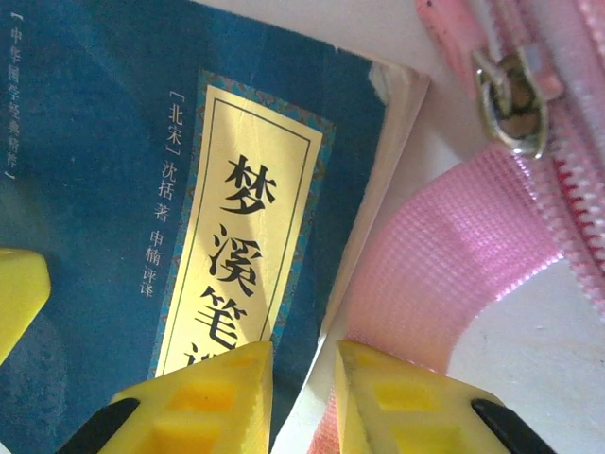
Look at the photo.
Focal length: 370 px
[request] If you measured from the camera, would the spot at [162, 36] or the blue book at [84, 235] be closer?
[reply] the spot at [162, 36]
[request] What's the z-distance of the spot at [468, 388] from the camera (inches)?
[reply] 2.7 in
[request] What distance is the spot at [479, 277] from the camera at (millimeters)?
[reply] 70 mm
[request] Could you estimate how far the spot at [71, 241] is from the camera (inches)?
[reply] 4.3 in
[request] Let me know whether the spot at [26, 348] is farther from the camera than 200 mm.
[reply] no
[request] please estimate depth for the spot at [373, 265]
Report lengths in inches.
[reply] 3.1 in
